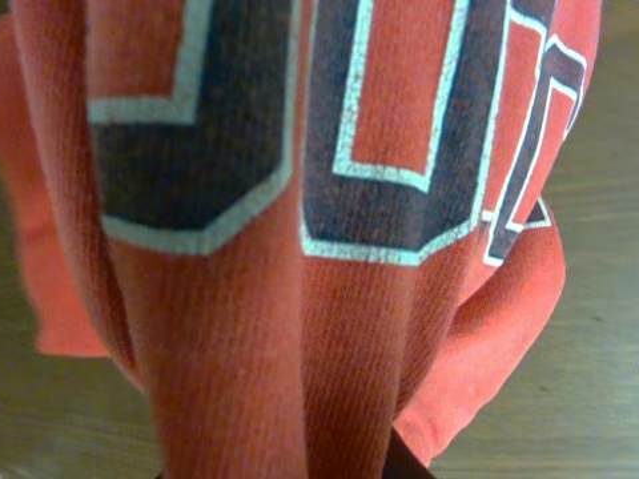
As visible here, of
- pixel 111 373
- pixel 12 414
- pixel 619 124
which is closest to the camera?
pixel 619 124

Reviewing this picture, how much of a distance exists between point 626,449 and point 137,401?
1.121 ft

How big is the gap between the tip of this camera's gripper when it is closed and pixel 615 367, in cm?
24.8

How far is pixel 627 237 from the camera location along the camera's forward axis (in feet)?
0.82

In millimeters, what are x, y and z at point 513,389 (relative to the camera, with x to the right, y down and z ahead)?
(121, 94, 276)

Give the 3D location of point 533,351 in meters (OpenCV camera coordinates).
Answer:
(0.131, 0.069, 0.271)

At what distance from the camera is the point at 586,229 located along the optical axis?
10.06 inches

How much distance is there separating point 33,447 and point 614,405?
461 mm

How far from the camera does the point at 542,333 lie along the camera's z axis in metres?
0.27

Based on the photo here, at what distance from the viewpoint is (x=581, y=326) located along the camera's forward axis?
26.2 centimetres

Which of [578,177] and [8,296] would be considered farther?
[8,296]

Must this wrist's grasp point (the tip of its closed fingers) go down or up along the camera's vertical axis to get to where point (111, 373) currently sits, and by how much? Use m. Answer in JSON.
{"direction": "down", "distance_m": 0.077}

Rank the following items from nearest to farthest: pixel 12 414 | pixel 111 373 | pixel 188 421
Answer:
pixel 188 421 < pixel 111 373 < pixel 12 414

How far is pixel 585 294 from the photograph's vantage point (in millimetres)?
260

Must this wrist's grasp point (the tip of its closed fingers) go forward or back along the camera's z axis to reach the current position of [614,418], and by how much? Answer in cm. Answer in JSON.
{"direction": "forward", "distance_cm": 16.9}

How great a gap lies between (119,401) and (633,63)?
42.2 cm

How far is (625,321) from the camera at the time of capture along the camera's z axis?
0.26 m

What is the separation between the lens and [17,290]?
1.185ft

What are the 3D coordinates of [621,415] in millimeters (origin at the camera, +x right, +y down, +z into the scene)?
(179, 105, 263)

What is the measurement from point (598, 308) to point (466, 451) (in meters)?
0.12

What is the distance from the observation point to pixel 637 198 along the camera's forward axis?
248 mm

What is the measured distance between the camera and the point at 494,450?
0.28 meters

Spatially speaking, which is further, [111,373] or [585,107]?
[111,373]

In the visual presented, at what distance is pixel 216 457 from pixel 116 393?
0.34 meters

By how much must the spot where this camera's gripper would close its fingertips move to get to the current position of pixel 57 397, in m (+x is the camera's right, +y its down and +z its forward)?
(-0.224, 0.104, 0.270)

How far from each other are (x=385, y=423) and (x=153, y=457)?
1.150 ft

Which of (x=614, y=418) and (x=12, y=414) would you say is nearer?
(x=614, y=418)
